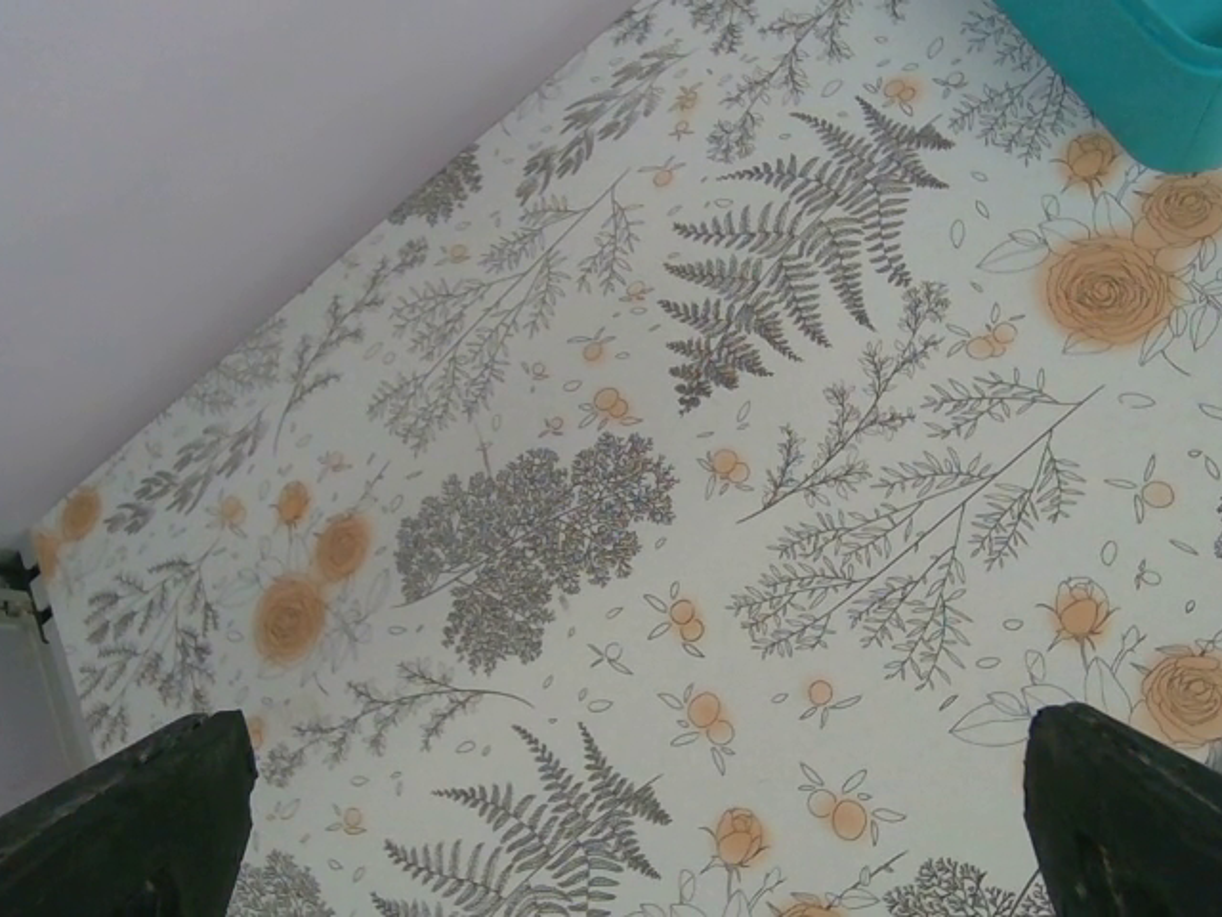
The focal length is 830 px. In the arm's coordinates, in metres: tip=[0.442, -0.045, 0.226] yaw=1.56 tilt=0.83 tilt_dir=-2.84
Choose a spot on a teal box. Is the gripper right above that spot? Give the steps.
Teal box: at (1201, 75)
Going straight down, the gripper lands at: (833, 749)
Offset right in the picture ≈ 0.139 m
Offset up in the picture ≈ 0.201 m
Picture right, in the arm's axes = (cos(yaw), sin(yaw)) = (cos(1.56), sin(1.56)) = (0.011, 1.000)
Picture up, in the arm's axes = (-sin(yaw), cos(yaw)) = (-1.000, 0.011)
Move = offset right × picture right + offset up × picture up = 0.139 × (0.011, 1.000) + 0.201 × (-1.000, 0.011) = (-0.199, 0.141) m
New position = tip + move = (0.442, -0.045) + (-0.199, 0.141) = (0.243, 0.096) m
Length of the move = √((-0.199)² + 0.141²) = 0.244 m
Lined up (within 0.02 m)? 0.244 ≥ 0.02, so no
